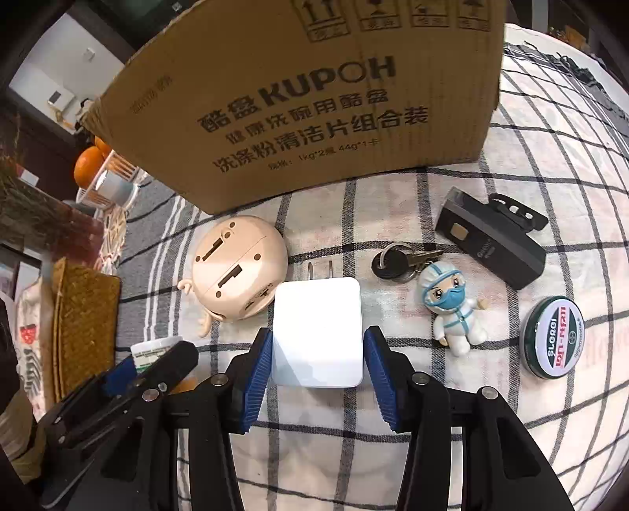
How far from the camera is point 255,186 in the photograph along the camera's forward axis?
16.8cm

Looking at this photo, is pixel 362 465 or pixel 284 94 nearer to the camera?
pixel 284 94

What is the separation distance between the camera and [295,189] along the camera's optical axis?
0.601 ft

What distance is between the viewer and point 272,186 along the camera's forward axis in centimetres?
16.9

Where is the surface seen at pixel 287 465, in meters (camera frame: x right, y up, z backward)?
(-0.021, -0.135, -0.127)

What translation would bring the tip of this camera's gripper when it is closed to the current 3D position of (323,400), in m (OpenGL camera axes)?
(0.002, -0.044, -0.005)

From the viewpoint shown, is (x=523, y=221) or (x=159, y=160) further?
(x=159, y=160)

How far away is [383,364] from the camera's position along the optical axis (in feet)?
0.280

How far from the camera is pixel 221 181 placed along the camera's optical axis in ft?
0.510

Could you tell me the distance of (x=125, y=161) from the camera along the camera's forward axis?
0.299m

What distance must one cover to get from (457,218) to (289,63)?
112 mm

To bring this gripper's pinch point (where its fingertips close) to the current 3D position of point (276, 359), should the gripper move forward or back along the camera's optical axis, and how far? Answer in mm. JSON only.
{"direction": "back", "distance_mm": 19}

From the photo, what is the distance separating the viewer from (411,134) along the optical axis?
4.62 inches

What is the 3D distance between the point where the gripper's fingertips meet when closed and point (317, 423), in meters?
0.059

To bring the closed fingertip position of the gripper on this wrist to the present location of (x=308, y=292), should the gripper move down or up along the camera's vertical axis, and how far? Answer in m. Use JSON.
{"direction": "up", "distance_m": 0.026}

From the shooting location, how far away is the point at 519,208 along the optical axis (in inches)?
4.45

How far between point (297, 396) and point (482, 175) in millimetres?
200

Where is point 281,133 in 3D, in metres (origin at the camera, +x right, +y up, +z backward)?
(-0.020, 0.076, -0.117)

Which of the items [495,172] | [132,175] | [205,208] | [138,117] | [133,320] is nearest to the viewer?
[138,117]

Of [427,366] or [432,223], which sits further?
[432,223]

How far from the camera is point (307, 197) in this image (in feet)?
0.582

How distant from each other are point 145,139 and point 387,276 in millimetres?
167

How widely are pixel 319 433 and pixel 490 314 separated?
0.418 ft

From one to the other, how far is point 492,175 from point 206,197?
22.0 cm

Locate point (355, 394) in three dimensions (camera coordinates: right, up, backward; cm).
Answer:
(2.2, -7.4, -13.0)

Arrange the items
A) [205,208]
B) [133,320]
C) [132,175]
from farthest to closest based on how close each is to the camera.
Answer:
1. [132,175]
2. [133,320]
3. [205,208]

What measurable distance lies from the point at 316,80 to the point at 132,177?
1.436 ft
